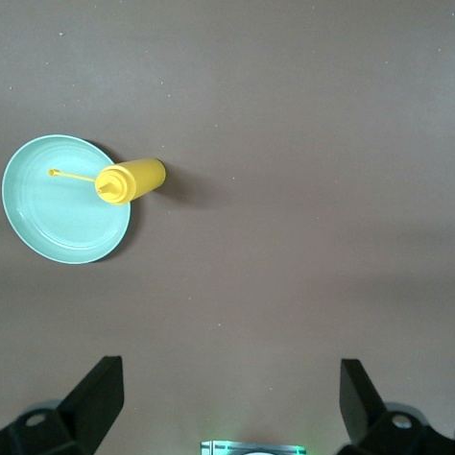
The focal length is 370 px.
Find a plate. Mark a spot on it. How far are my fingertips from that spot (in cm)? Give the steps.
Where the fingertips would meet: at (234, 367), depth ≈ 16.4 cm
Plate: at (58, 215), depth ≈ 58.2 cm
Forward = object depth − fingertip depth = 58.2 − 16.4 = 41.8 cm
Right of the fingertips ≈ -30.7 cm
Down from the fingertips ≈ -8.6 cm
Straight-line distance = √(forward² + right² + down²) = √(41.8² + (-30.7)² + (-8.6)²) = 52.6 cm
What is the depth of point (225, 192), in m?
0.564
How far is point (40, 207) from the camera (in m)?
0.580
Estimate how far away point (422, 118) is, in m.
0.526
